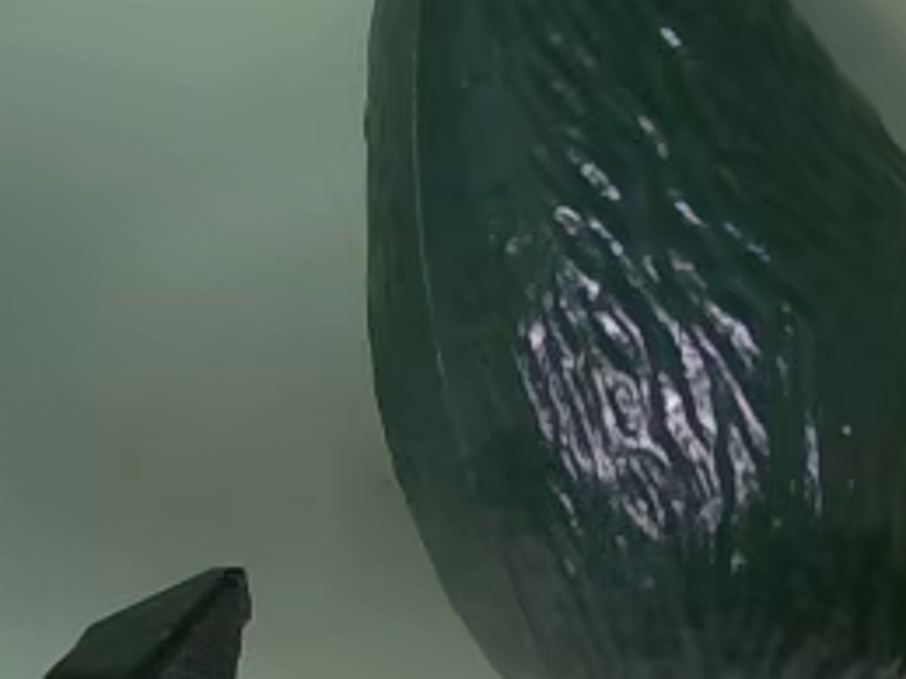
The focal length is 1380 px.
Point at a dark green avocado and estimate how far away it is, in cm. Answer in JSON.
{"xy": [687, 327], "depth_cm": 10.7}
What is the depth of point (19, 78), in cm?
13.4
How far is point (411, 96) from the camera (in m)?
0.11
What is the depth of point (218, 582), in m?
0.12
